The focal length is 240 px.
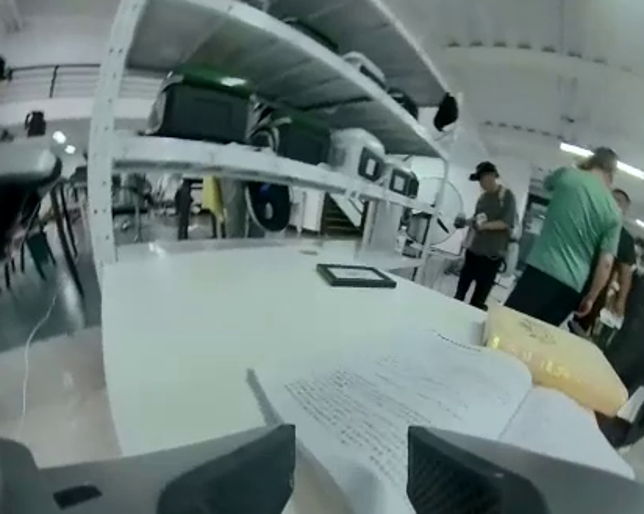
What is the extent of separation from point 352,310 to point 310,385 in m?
0.20

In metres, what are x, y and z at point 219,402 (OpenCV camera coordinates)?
(-0.084, 0.110, 0.158)

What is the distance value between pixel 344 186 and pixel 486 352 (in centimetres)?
83.7

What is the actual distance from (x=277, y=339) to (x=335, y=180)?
772mm

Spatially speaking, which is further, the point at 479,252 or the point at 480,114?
the point at 480,114

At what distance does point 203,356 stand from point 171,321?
90 millimetres

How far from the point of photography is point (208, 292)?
35.5 centimetres

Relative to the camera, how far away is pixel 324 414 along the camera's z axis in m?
0.14

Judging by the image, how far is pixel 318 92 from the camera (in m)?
1.08

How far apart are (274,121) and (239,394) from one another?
3.185 feet

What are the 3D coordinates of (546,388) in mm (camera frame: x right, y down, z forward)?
(281, 150, 189)

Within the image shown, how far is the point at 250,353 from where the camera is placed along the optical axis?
0.737 feet

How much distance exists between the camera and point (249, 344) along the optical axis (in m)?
0.24

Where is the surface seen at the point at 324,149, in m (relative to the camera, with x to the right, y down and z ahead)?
(0.005, -0.467, 1.018)

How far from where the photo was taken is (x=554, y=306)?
96.1cm

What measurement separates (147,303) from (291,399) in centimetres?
26.5

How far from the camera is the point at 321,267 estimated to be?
20.76 inches

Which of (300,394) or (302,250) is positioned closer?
(300,394)

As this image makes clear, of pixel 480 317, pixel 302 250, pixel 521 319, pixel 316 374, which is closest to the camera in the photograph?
pixel 316 374

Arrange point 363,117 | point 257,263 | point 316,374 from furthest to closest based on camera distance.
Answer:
point 363,117 → point 257,263 → point 316,374

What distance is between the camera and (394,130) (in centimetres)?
134.2

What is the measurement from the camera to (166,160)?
528mm

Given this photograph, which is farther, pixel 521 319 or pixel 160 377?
pixel 521 319
